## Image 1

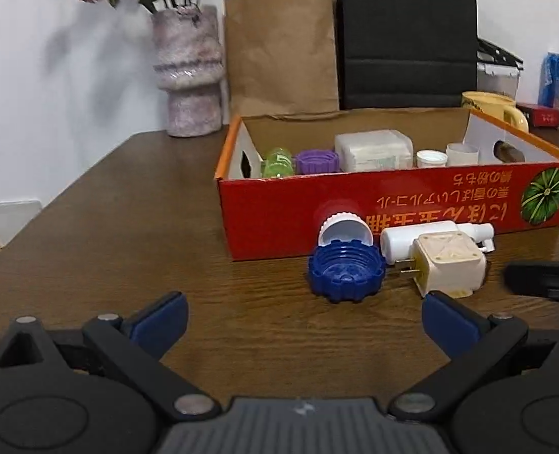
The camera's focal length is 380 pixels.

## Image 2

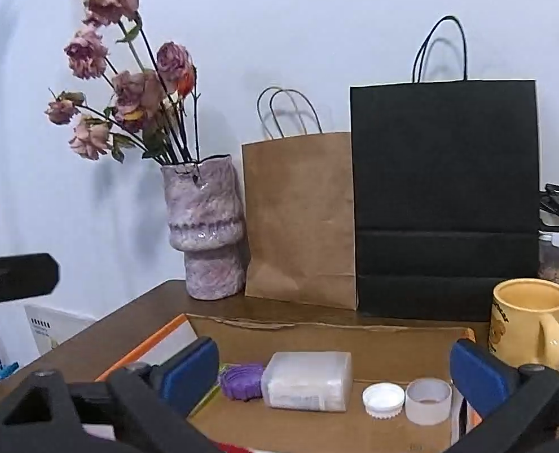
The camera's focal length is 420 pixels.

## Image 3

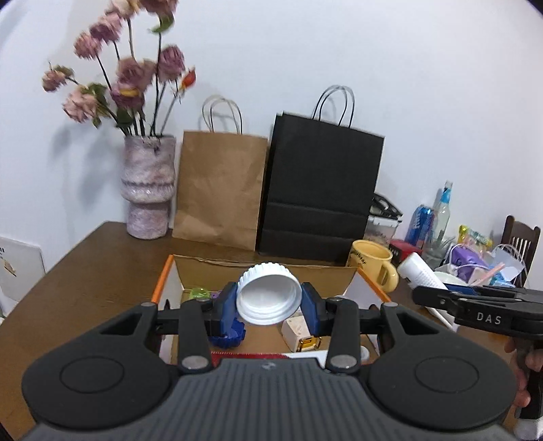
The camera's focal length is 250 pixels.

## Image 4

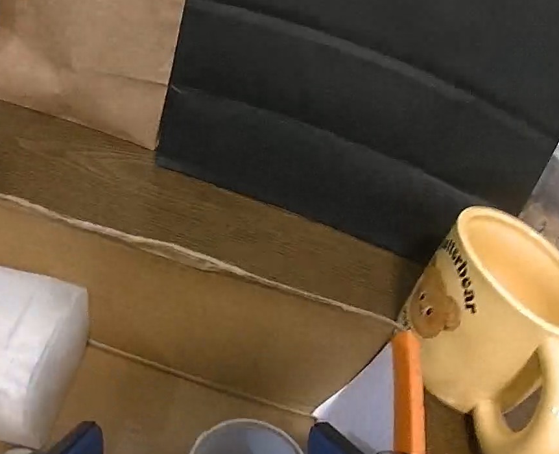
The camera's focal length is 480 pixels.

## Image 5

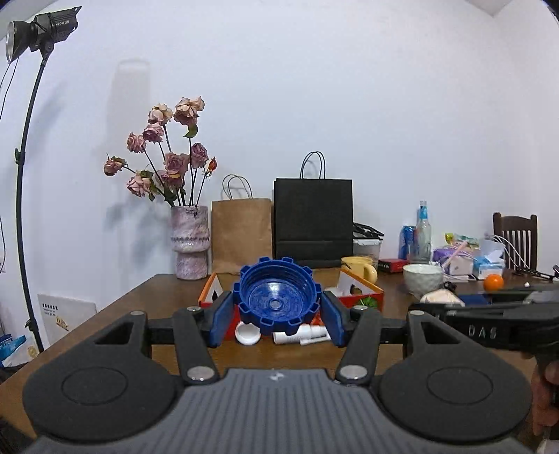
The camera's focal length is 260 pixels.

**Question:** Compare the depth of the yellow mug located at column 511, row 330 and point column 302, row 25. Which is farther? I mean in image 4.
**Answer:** Point column 302, row 25 lies farther out.

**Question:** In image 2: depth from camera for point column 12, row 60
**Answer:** I'd say 102.3 cm.

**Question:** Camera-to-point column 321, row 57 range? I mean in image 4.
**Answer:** About 28.9 cm.

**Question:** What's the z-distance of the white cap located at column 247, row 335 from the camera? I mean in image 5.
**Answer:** I'd say 40.1 cm.

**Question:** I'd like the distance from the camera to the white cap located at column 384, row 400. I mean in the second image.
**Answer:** Maybe 36.8 cm.

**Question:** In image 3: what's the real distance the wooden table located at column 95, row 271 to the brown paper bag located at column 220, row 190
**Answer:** That's roughly 32.9 cm.

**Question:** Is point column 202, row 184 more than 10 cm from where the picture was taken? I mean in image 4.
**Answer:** yes

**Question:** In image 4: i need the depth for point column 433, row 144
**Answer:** Looks like 29.8 cm.

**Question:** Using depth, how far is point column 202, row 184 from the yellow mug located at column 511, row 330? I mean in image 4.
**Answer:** 22.7 cm

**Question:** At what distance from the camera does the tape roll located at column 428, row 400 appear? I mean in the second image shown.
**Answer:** 35.0 cm from the camera.

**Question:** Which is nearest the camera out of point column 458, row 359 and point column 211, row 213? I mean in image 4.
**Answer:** Pretty sure it's point column 458, row 359.

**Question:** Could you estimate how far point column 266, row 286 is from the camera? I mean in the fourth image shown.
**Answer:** It's about 17.0 cm away.

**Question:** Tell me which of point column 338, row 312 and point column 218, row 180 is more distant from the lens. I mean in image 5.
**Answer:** Point column 218, row 180.

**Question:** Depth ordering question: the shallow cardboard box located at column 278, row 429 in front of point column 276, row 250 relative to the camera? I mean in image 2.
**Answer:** yes

